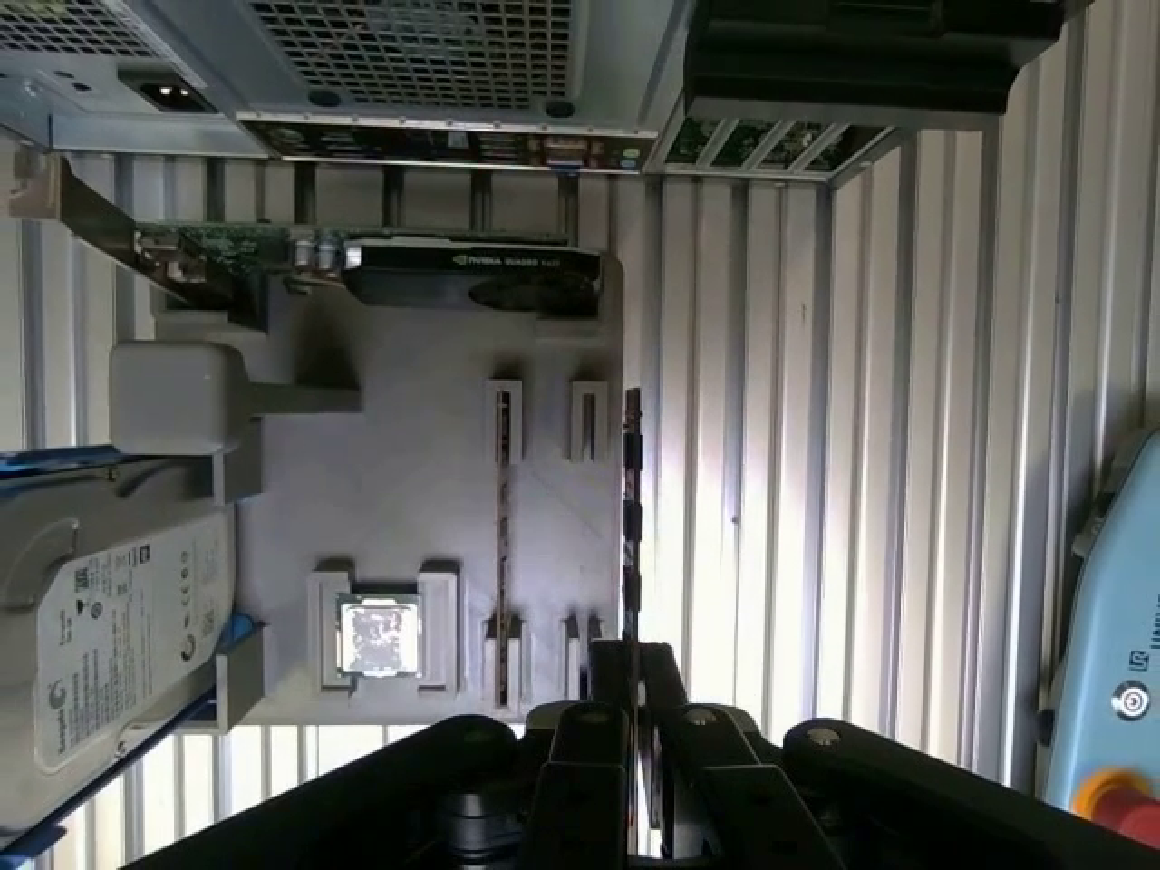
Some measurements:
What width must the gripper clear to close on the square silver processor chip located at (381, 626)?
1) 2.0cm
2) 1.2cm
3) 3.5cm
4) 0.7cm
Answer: 3) 3.5cm
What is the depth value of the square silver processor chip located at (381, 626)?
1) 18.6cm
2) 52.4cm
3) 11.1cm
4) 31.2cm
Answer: 4) 31.2cm
